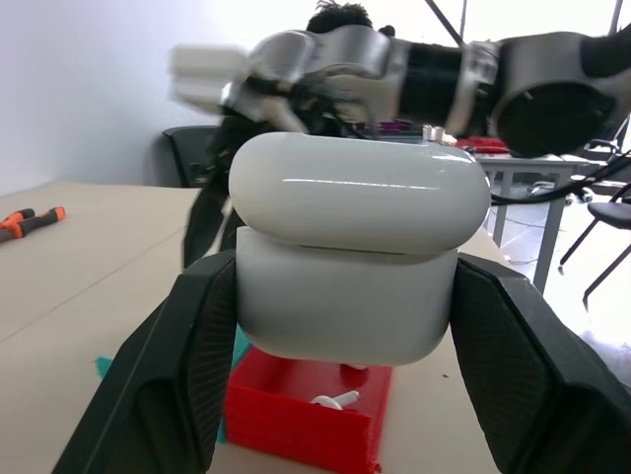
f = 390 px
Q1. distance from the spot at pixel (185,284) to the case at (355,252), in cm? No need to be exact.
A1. roughly 4 cm

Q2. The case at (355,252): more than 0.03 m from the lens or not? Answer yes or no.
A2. Yes.

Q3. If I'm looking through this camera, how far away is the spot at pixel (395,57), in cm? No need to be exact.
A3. About 24 cm from the camera.

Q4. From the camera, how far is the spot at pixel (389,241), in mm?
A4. It's roughly 79 mm from the lens.

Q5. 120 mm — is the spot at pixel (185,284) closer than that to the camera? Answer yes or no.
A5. Yes.

